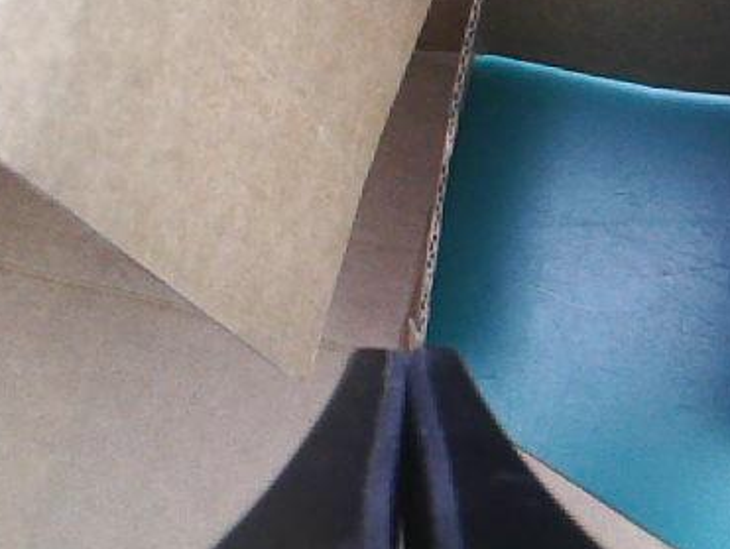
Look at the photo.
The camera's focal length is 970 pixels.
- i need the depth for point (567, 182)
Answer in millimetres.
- roughly 292 mm
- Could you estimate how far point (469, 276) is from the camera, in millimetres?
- roughly 294 mm
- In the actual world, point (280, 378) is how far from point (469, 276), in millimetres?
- roughly 66 mm
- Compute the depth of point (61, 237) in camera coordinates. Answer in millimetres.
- roughly 331 mm
